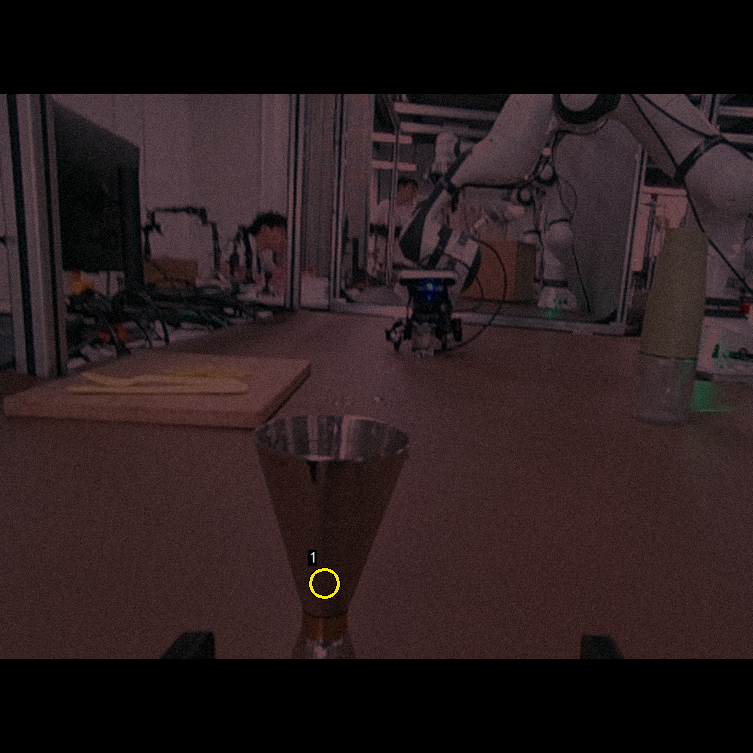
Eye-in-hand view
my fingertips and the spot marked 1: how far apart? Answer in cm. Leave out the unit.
3.7

